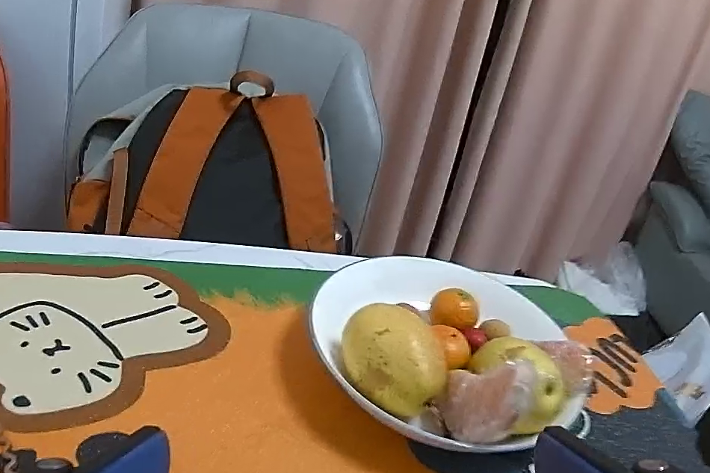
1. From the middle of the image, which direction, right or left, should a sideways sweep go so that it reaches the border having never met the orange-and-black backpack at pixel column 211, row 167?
right
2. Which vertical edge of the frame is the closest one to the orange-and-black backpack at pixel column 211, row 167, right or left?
left
